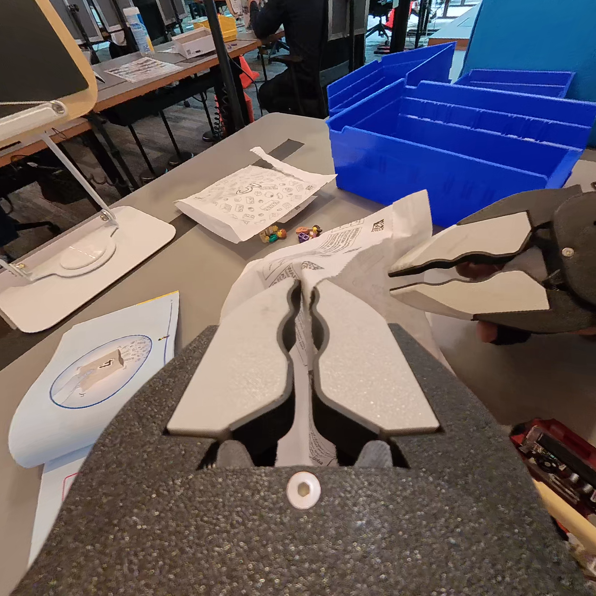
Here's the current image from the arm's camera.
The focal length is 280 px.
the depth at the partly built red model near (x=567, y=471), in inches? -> 6.5 in
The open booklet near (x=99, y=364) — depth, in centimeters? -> 26.6 cm
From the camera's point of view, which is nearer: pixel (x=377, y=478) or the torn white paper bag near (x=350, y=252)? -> pixel (x=377, y=478)
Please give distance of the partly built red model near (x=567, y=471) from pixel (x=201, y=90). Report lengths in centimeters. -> 221.6 cm
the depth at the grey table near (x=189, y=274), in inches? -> 15.0 in
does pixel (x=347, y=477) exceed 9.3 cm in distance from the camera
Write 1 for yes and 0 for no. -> 0
